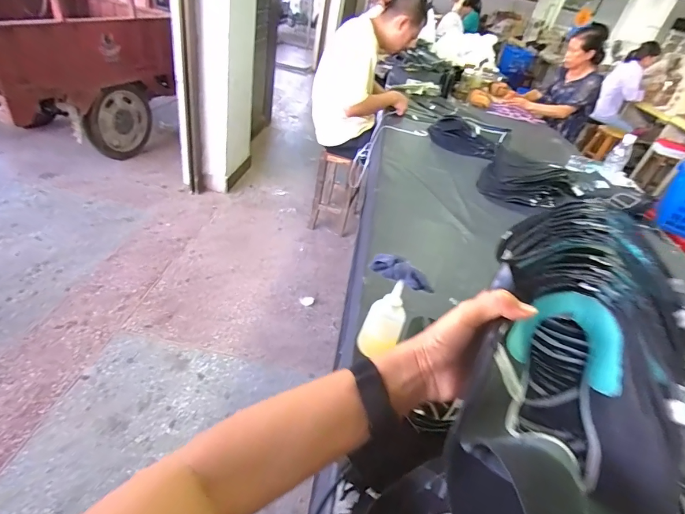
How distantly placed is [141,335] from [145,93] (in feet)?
5.430

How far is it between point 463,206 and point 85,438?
4.326 feet

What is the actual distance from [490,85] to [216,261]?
2.131 metres

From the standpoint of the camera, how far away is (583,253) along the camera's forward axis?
0.353 meters

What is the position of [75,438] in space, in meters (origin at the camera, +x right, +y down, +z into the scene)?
(-0.776, 0.527, 1.080)

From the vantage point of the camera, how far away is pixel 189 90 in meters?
1.895

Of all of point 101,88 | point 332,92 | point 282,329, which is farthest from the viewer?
point 101,88

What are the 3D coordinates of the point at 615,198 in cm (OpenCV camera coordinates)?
(96.6, -20.5, 131.3)

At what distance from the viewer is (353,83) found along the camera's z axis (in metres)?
1.607

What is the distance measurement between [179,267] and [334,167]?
1029 millimetres

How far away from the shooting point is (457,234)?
39.90 inches

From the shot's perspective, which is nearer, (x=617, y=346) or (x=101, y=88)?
(x=617, y=346)

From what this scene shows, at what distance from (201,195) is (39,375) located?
4.061 feet

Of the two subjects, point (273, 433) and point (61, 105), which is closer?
point (273, 433)

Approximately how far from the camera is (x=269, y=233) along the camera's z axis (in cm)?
197.3

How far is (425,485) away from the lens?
38.7 centimetres

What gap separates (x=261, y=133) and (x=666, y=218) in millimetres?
2632

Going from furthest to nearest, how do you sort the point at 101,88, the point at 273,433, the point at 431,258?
the point at 101,88 → the point at 431,258 → the point at 273,433

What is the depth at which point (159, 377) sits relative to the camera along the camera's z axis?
4.168 ft

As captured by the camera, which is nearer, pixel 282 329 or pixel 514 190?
pixel 514 190

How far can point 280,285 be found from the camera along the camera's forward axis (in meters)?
1.703

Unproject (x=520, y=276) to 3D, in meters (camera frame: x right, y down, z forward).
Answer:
(0.166, 0.018, 0.347)

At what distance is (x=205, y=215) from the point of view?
2.052 m
